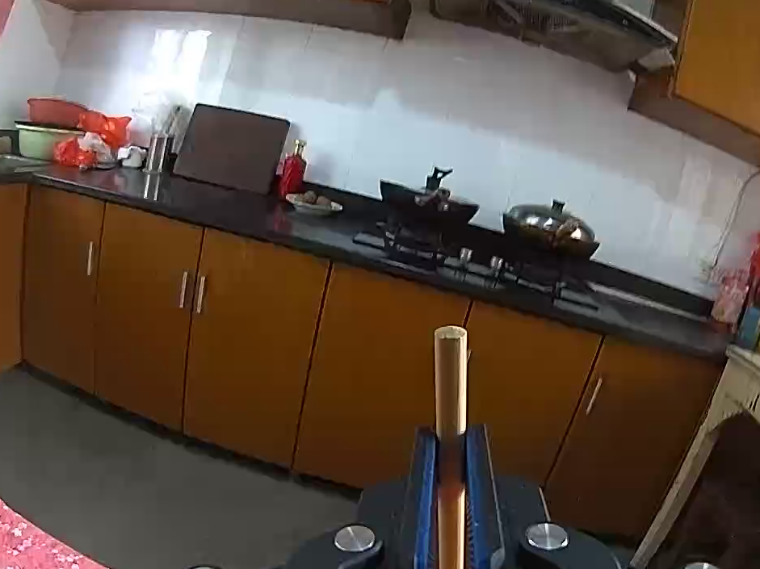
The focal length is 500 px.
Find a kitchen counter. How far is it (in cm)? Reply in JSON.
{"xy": [325, 232], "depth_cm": 138.5}
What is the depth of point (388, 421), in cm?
138.1
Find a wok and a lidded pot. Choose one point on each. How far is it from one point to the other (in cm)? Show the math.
Wok: at (430, 207), depth ≈ 136.9 cm
Lidded pot: at (552, 228), depth ≈ 143.7 cm
Gap in the image plane ≈ 35.6 cm
Depth gap = 143.7 − 136.9 = 6.8 cm
Straight-line distance = √(gap in the image plane² + depth gap²) = √(35.6² + 6.8²) = 36.2 cm
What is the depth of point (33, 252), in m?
1.23
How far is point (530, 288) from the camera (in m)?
1.40
